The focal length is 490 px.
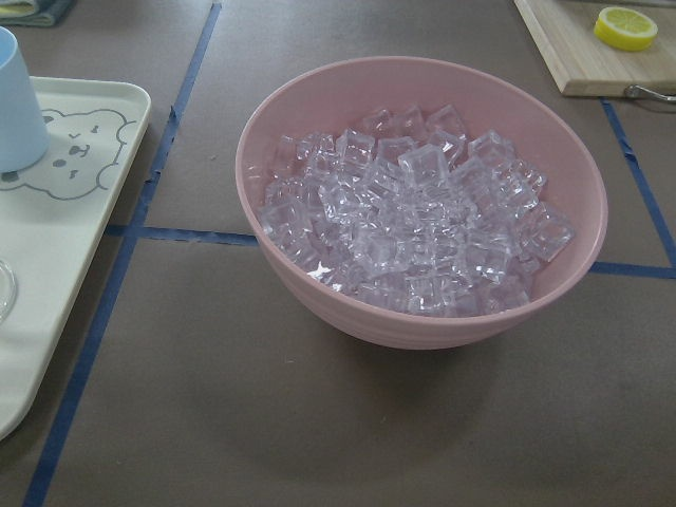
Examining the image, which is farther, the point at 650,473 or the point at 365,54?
the point at 365,54

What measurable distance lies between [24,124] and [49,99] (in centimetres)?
7.9

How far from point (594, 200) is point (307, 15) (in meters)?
0.393

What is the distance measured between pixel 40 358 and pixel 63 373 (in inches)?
0.60

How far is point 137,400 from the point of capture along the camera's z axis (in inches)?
10.99

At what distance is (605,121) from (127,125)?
0.432m

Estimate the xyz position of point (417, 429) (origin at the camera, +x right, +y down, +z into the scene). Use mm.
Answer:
(46, 99, 280)

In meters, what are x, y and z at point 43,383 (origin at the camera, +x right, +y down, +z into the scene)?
(-0.169, 0.074, 0.281)

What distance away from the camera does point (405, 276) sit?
0.878ft

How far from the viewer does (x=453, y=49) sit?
0.516m

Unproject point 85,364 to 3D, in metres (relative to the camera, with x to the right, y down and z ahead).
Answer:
(-0.150, 0.065, 0.289)

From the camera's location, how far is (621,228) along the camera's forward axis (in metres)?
0.382

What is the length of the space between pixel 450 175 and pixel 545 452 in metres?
0.174

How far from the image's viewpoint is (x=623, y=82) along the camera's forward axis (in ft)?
1.553

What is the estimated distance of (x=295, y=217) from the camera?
27.6cm

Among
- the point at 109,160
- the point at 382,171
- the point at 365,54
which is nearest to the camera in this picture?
the point at 382,171

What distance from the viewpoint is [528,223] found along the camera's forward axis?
0.293 meters

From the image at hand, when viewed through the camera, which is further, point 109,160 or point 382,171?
point 109,160

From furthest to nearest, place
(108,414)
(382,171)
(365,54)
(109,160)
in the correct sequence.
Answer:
(365,54)
(109,160)
(382,171)
(108,414)

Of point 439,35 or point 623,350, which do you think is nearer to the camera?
point 623,350

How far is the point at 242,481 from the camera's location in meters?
0.258

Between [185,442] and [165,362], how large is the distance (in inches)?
1.97

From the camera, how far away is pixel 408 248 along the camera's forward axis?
0.278m
